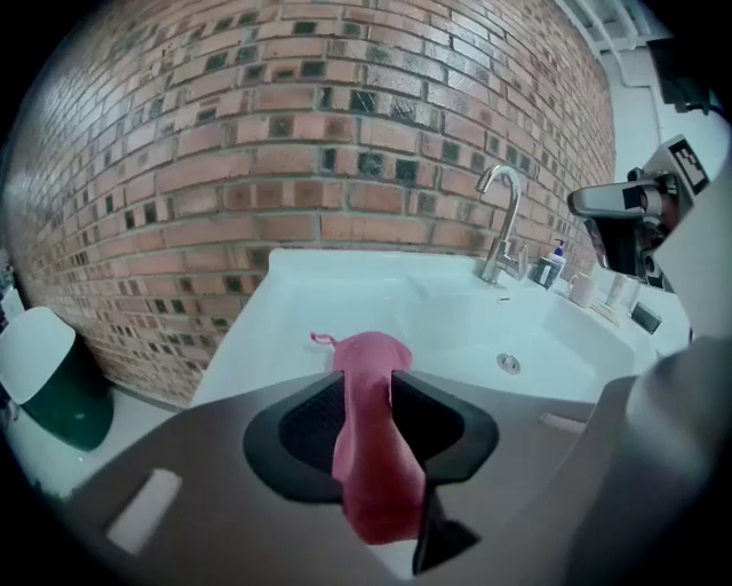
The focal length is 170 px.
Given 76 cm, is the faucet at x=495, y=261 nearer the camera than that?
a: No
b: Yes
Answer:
b
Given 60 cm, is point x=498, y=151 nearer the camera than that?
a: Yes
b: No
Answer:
a
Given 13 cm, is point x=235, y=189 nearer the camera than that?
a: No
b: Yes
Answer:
a
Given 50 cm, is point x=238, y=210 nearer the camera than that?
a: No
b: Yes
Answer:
b
